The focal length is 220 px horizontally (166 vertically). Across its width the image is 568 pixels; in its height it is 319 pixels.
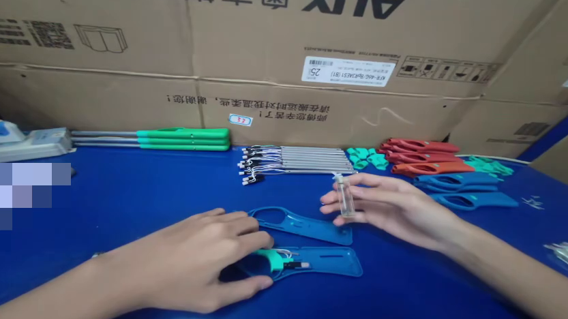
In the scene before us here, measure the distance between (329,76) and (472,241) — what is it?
1.052ft

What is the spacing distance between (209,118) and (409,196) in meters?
0.354

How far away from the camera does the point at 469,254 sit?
8.39 inches

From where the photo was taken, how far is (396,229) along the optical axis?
248 millimetres

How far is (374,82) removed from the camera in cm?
35.4

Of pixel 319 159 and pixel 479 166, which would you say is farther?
pixel 479 166

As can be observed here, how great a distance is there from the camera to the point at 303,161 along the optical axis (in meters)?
0.412

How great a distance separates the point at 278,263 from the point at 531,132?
2.157 ft

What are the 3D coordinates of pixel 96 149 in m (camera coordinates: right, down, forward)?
(-0.336, -0.025, 0.386)

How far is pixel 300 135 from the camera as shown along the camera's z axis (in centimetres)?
44.2

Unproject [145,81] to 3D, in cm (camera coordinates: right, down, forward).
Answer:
(-22.5, -16.8, 34.1)

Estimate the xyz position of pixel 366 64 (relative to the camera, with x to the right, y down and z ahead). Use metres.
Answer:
(0.130, -0.198, 0.332)

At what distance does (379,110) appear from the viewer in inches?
15.88

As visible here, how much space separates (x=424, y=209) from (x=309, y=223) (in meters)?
0.136

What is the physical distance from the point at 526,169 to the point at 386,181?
495mm

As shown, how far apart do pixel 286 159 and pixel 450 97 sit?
33.0cm

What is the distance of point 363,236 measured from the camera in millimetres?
282

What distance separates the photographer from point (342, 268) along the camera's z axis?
0.801 feet

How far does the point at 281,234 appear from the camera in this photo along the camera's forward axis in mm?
272
